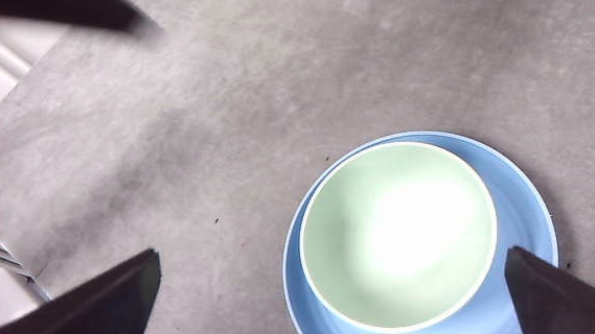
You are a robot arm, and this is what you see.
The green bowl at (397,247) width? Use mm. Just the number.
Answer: 133
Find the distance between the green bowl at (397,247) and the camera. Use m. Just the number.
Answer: 0.369
